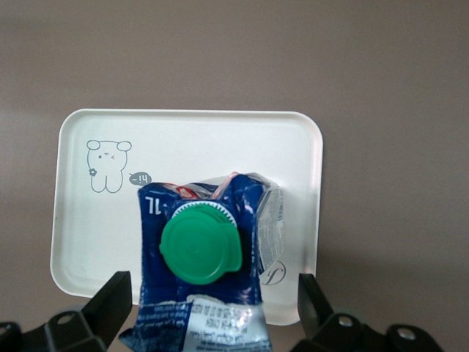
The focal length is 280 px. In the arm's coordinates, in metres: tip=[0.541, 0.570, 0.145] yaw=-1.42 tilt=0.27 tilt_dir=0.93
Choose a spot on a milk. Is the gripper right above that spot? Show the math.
Milk: pixel (201, 250)
Going straight down, the gripper lands at: (217, 280)
Gap right in the image ≈ 0.007 m (measured in the arm's xy plane; from this camera angle, the point appears left of the landing spot)
Gap up in the image ≈ 0.027 m
Image right, in the arm's axes = (cos(yaw), sin(yaw)) = (cos(-1.42), sin(-1.42)) = (0.150, -0.989)
Image up, in the arm's axes = (-sin(yaw), cos(yaw)) = (0.989, 0.150)
Move = gap right · image right + gap up · image up = 0.007 · (0.150, -0.989) + 0.027 · (0.989, 0.150) = (0.028, -0.003) m
New position = tip + move = (0.541, 0.570) + (0.028, -0.003) = (0.569, 0.567) m
Distance to move = √(0.028² + (-0.003)²) = 0.028 m
Lined up (within 0.02 m)? 0.028 ≥ 0.02, so no
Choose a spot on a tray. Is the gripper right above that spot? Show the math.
Tray: pixel (191, 140)
Going straight down, the gripper lands at: (217, 280)
Gap right in the image ≈ -0.066 m
Gap up in the image ≈ 0.114 m
Image right, in the arm's axes = (cos(yaw), sin(yaw)) = (cos(-1.42), sin(-1.42)) = (0.150, -0.989)
Image up, in the arm's axes = (-sin(yaw), cos(yaw)) = (0.989, 0.150)
Move = gap right · image right + gap up · image up = -0.066 · (0.150, -0.989) + 0.114 · (0.989, 0.150) = (0.103, 0.082) m
New position = tip + move = (0.541, 0.570) + (0.103, 0.082) = (0.644, 0.652) m
Distance to move = √(0.103² + 0.082²) = 0.132 m
Lined up (within 0.02 m)? 0.132 ≥ 0.02, so no
